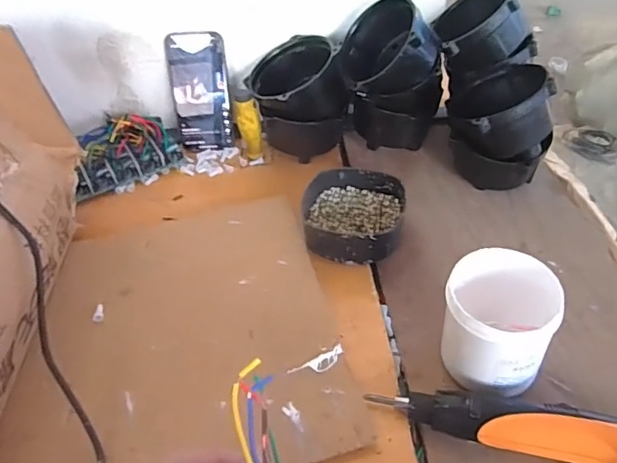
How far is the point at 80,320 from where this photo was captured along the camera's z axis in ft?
1.800

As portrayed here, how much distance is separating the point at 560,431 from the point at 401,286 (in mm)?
218

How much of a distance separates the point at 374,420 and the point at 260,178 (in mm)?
377

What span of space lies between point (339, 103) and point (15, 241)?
0.429m

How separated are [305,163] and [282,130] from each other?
65mm

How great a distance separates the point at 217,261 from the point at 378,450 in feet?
0.899

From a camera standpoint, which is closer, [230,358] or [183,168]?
[230,358]

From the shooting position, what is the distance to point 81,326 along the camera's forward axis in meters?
0.543

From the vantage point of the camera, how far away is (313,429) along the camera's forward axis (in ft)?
1.458

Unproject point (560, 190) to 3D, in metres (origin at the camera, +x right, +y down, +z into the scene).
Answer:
(0.340, -0.055, 0.665)

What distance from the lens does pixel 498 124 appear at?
1.909 ft

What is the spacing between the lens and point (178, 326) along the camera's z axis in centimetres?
54.0

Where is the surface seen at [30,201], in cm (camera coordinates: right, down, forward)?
(-26.9, -3.0, 52.9)

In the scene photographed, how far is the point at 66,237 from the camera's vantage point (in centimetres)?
61.8

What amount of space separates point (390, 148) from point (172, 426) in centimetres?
48.8

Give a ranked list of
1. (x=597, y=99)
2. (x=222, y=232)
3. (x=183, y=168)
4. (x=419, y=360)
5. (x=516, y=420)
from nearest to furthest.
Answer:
(x=516, y=420)
(x=419, y=360)
(x=222, y=232)
(x=183, y=168)
(x=597, y=99)

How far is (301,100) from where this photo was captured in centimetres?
66.9

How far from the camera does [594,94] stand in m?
1.623

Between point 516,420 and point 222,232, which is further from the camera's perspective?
point 222,232

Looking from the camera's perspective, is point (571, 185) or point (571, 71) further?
point (571, 71)

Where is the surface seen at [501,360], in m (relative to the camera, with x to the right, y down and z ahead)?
(0.162, 0.108, 0.423)

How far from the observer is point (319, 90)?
0.683 m

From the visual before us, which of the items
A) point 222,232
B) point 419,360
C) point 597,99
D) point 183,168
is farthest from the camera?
point 597,99
